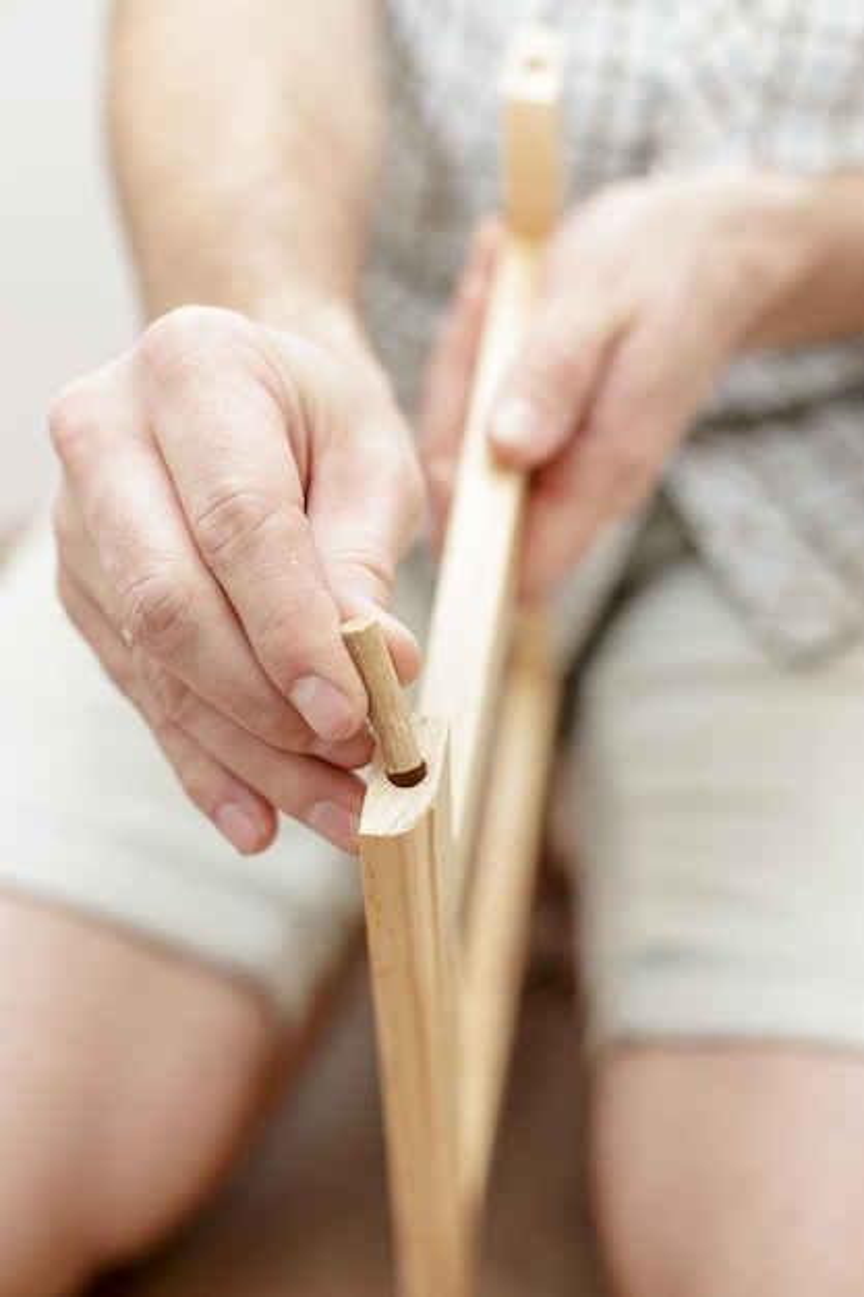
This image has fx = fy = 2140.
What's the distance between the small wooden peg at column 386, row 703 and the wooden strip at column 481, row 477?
roughly 14.6 cm
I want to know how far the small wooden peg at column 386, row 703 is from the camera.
roughly 38.1 cm
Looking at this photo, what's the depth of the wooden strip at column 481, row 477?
roughly 51.6 cm
